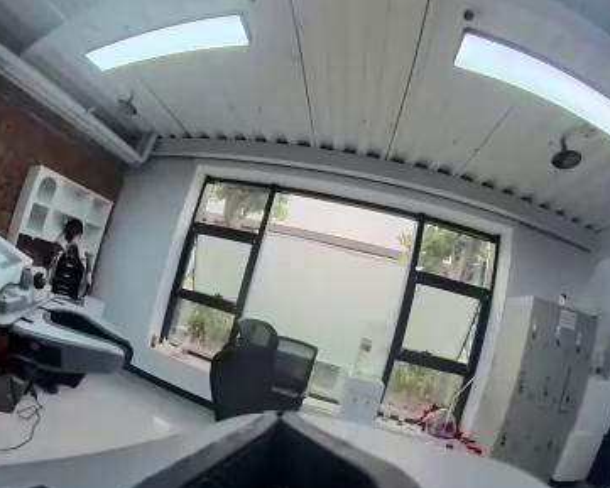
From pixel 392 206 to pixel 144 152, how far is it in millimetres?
3139

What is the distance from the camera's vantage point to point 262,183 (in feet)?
10.33

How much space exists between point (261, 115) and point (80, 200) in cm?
219.6

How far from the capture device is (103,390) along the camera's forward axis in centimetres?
175.6

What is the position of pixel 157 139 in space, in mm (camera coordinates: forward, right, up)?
(3072, -1930, 1475)

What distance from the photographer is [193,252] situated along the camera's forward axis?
3044 mm

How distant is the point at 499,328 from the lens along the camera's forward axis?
2.15m

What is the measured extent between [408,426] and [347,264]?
1.85 m

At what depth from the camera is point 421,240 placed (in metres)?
2.77

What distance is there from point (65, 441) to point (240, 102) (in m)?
3.10

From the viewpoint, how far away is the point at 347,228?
294.7 cm

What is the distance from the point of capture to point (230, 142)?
2.88m

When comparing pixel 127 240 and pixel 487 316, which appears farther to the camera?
pixel 127 240

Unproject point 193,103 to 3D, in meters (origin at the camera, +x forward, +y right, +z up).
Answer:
(2.349, -1.088, 1.459)

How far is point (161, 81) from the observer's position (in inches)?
80.45

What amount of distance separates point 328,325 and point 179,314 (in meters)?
1.83

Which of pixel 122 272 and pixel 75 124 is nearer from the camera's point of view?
pixel 75 124

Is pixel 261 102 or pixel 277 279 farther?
pixel 277 279

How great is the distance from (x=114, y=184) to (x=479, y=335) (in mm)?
4825

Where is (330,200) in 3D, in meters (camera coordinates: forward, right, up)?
(3.026, 0.298, 0.518)

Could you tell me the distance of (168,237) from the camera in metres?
2.79
